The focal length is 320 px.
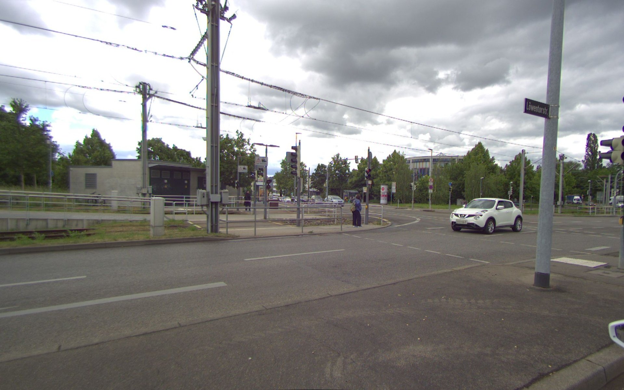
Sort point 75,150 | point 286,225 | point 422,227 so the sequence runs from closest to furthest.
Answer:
1. point 286,225
2. point 422,227
3. point 75,150

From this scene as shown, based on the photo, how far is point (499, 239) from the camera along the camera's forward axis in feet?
37.3

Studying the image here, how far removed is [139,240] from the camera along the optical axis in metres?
9.03

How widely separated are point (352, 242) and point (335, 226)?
457 centimetres

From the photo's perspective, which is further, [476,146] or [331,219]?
[476,146]

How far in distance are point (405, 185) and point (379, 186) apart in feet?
18.9

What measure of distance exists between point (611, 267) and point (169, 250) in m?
10.1

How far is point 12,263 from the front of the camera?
634cm

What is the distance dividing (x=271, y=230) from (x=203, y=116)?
4.56 m

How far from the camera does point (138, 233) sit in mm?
10161

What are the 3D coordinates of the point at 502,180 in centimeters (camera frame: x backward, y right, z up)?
(-6837, 4026, 338)

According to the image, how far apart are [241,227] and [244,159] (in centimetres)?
1846

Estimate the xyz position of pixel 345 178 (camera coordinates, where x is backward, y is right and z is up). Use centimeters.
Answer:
(-7855, 770, 450)

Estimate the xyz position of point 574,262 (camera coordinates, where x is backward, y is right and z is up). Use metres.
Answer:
(-7.22, 5.87, -1.42)

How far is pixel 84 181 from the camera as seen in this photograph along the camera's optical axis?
93.1 feet

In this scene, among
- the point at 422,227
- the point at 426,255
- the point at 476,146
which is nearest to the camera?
the point at 426,255

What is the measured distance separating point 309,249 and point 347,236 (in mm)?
3108

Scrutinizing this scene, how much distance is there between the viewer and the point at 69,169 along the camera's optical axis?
1136 inches

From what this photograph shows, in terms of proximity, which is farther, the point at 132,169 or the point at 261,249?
the point at 132,169

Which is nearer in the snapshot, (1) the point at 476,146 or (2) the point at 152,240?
(2) the point at 152,240

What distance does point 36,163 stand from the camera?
26187 millimetres

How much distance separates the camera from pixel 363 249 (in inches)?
343

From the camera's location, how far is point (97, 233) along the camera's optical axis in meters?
10.1
